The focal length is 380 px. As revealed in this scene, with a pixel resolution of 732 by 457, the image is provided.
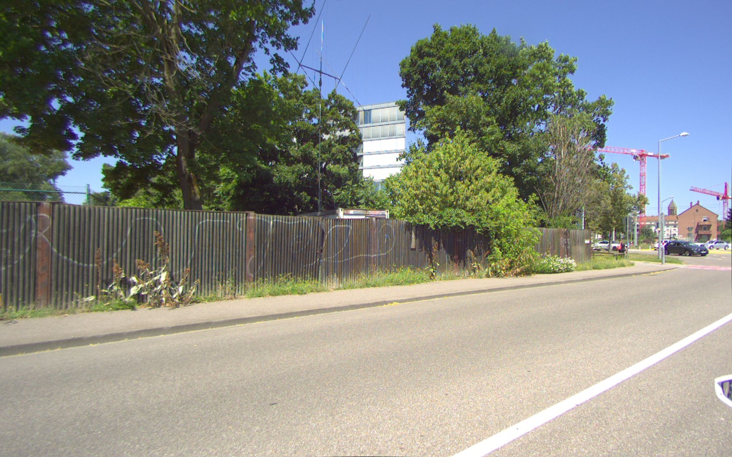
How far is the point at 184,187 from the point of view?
1718cm

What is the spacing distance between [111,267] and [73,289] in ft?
3.53

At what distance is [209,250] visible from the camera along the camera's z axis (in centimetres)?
904

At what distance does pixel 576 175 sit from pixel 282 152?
23.4 meters

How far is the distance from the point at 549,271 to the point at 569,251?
15.6 feet

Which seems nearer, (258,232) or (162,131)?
(258,232)

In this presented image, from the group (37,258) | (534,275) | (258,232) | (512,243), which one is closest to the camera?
(37,258)

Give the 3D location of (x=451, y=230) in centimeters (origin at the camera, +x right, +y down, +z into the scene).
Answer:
(318, -4, 1440)

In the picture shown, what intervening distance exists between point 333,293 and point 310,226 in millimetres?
2085

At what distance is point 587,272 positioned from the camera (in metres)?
15.7

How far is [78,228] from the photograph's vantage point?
760cm

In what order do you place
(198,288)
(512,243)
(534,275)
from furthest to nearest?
(512,243) → (534,275) → (198,288)

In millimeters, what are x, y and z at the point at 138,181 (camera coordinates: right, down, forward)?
(-11465, -2377, 18674)

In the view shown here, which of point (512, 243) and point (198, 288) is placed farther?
point (512, 243)

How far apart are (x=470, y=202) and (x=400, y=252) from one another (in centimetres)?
623

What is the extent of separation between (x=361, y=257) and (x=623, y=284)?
9.02m

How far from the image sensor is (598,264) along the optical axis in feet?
64.9

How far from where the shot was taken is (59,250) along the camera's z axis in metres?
7.40

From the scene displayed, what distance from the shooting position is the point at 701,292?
35.0ft

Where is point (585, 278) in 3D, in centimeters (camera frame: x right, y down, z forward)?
(834, 176, 1446)

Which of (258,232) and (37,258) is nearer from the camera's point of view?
(37,258)

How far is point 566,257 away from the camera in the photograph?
17616mm

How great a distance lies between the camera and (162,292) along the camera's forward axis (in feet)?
24.8
